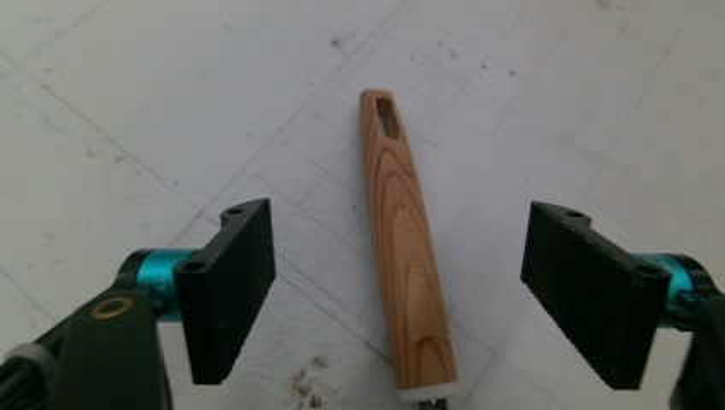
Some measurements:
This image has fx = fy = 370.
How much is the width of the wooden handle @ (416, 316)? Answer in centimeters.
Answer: I'd put it at 2.0 cm.
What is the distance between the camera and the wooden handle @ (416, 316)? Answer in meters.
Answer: The depth is 0.120 m.
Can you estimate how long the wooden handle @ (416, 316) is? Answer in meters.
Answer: It comes to about 0.117 m.
